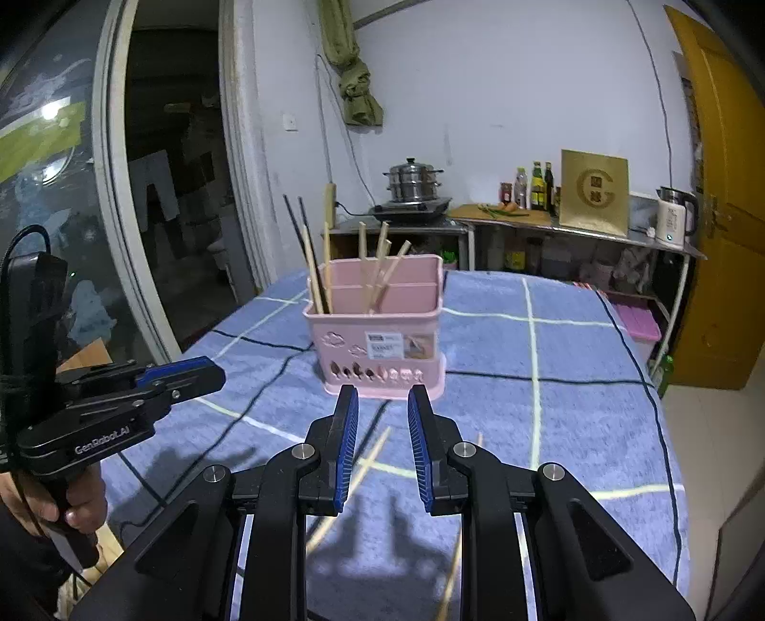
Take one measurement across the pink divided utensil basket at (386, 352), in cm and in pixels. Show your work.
Real size ~ 13.6 cm
Edges: (310, 329), (438, 326)
Size in pixels = sqrt((438 - 310)**2 + (329 - 326)**2) = 128 px
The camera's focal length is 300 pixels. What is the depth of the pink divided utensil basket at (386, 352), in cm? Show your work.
Depth = focal length * real size / size in pixels = 300 * 13.6 / 128 = 31.9 cm
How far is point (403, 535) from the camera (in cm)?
18.8
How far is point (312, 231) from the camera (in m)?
1.393
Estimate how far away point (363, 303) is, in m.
0.333
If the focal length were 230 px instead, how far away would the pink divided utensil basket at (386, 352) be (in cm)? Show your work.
Depth = focal length * real size / size in pixels = 230 * 13.6 / 128 = 24.4 cm
